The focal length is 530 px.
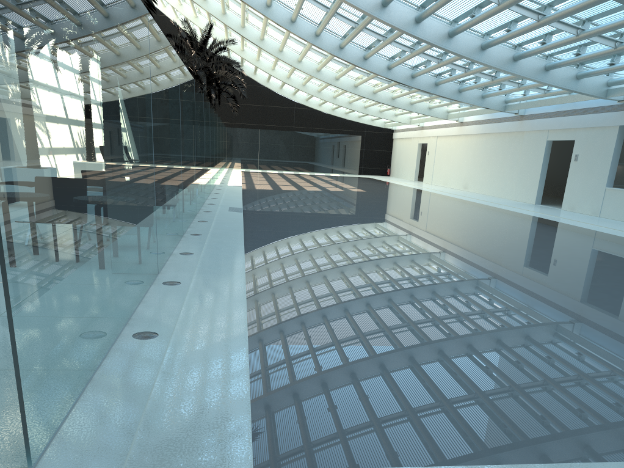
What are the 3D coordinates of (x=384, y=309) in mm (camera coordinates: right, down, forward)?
(739, 756, 5341)

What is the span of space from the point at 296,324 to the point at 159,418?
80.1 inches

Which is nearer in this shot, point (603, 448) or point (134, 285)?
point (603, 448)

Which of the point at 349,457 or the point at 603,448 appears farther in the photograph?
the point at 603,448

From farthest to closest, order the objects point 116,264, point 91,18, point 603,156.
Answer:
point 603,156, point 116,264, point 91,18

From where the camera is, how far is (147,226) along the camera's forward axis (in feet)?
17.8

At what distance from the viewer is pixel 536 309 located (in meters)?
5.66

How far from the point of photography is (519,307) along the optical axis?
5698mm

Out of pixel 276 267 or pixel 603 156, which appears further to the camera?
pixel 603 156

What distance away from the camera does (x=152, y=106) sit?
5893 millimetres

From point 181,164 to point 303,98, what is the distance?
102 feet

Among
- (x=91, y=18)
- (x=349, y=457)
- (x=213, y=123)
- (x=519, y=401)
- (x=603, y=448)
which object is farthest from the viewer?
(x=213, y=123)

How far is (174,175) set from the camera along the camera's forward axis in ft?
25.4

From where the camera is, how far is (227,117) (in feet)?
127

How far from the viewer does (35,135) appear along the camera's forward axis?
2519 millimetres

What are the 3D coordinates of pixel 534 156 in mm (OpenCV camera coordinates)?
(8352, -2829, 20853)

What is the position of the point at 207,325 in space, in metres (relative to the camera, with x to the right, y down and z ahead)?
(-0.89, 0.77, 4.49)

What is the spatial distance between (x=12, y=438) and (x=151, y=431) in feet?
2.17

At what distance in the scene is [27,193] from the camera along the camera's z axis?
238 centimetres

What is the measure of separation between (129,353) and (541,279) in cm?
565

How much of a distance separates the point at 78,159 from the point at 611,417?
140 inches

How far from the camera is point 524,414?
3.16m

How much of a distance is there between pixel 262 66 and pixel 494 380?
30573 mm
